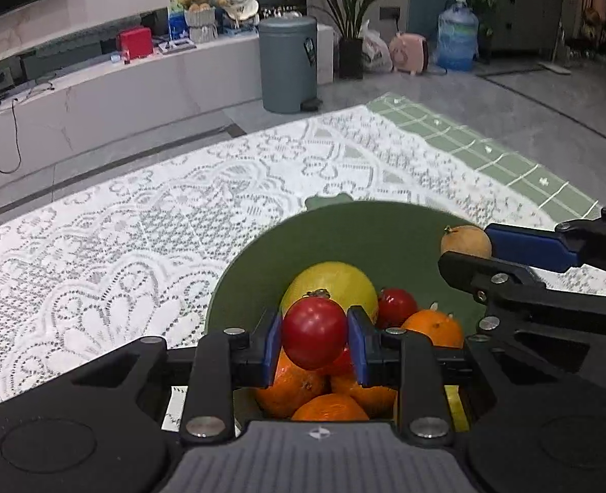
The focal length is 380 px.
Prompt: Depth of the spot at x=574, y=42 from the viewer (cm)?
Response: ~292 centimeters

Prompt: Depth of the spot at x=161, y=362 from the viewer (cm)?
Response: ~9 centimeters

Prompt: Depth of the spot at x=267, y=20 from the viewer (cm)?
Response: ~140 centimeters

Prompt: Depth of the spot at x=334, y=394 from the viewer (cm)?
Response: ~20 centimeters

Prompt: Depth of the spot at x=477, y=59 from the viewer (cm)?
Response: ~226 centimeters

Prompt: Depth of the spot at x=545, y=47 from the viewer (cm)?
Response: ~252 centimeters

